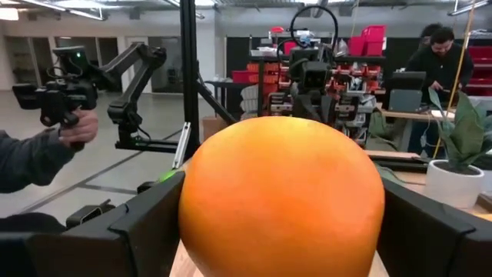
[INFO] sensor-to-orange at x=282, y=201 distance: 6.9cm
